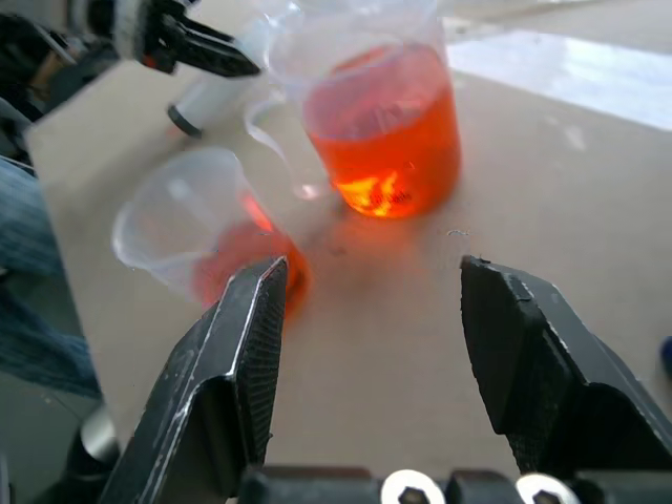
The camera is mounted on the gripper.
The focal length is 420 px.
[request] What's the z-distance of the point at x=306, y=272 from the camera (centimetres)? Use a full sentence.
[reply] From where the picture was taken, the point at x=306, y=272 is about 25.5 cm away.
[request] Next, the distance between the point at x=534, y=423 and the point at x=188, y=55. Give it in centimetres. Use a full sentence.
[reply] In the real scene, the point at x=534, y=423 and the point at x=188, y=55 are separated by 33.0 cm, point to point.
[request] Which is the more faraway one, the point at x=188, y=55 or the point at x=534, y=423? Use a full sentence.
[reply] Looking at the point at x=188, y=55 and the point at x=534, y=423, the one further back is the point at x=188, y=55.
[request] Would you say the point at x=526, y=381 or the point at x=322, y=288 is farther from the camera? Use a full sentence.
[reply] Between the point at x=322, y=288 and the point at x=526, y=381, the one that lies farther from the camera is the point at x=322, y=288.
